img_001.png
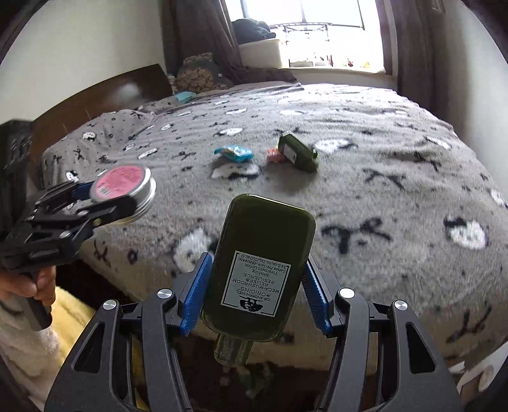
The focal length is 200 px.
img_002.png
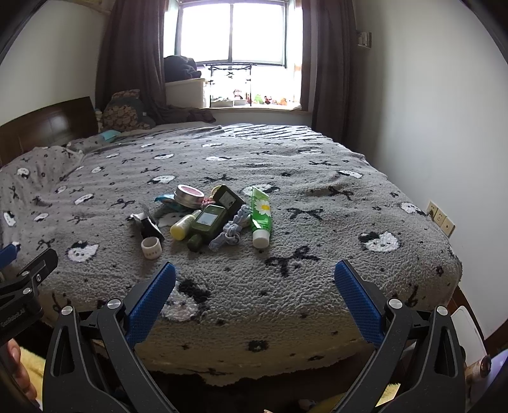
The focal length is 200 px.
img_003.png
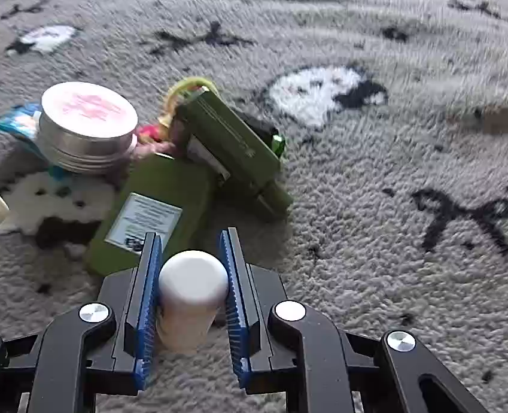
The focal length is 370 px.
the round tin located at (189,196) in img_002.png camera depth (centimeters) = 39
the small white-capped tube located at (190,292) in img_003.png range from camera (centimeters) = 10
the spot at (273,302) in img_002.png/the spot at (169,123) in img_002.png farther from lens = spot at (169,123) in img_002.png
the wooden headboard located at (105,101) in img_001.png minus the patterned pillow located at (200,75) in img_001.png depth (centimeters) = -48
